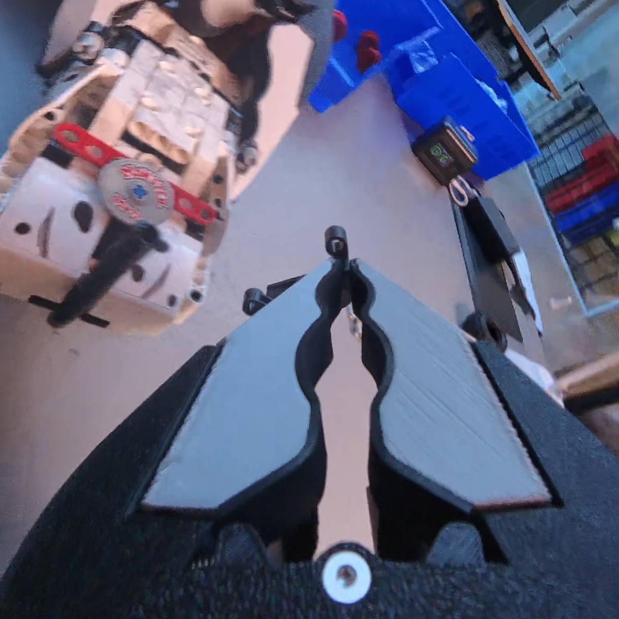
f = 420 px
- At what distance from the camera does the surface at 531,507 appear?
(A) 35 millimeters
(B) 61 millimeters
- (B) 61 millimeters
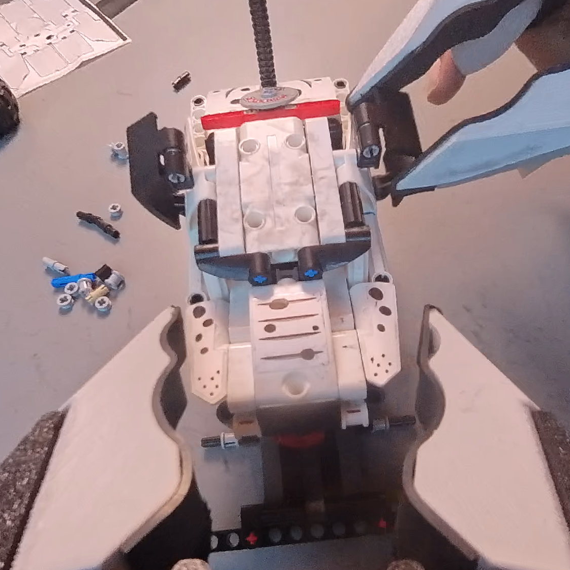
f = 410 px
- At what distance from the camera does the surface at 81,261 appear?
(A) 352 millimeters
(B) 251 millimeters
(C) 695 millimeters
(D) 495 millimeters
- (B) 251 millimeters
